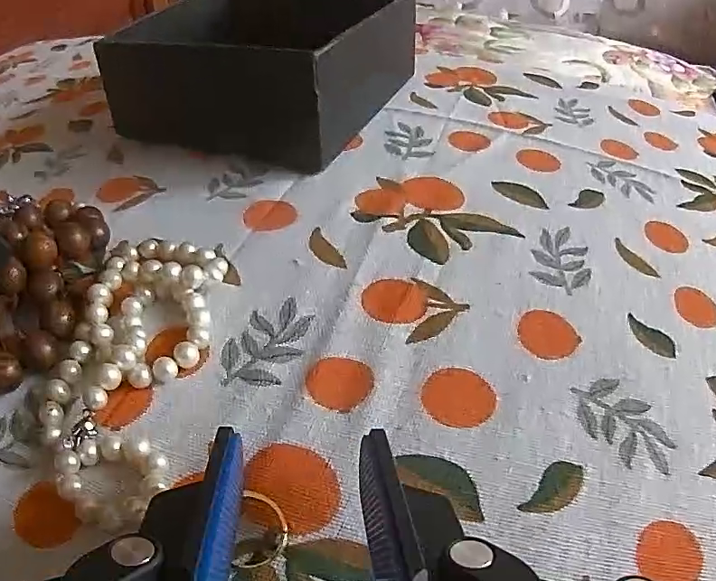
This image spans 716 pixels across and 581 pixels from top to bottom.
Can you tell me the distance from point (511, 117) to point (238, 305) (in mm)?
188

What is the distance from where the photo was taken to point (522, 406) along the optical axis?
154mm

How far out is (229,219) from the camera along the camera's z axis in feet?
0.72

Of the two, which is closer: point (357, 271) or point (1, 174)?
point (357, 271)

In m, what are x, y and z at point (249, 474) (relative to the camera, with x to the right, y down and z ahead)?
(-0.028, 0.048, 0.138)

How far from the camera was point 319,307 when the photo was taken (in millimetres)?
182

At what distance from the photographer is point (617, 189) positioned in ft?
0.77

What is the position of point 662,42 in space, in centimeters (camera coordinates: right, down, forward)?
(116.1, -92.6, 171.8)

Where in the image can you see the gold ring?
(266, 544)

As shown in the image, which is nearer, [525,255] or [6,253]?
[6,253]

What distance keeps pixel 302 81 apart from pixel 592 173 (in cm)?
14.0

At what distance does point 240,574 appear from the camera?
0.387ft

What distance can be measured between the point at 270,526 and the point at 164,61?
0.20m

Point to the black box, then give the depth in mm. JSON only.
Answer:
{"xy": [268, 71], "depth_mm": 212}

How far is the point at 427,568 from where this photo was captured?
76mm

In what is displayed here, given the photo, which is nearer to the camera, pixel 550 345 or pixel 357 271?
pixel 550 345

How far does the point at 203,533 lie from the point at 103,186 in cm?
20.7

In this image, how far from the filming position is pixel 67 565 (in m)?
0.12

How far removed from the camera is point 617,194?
233mm
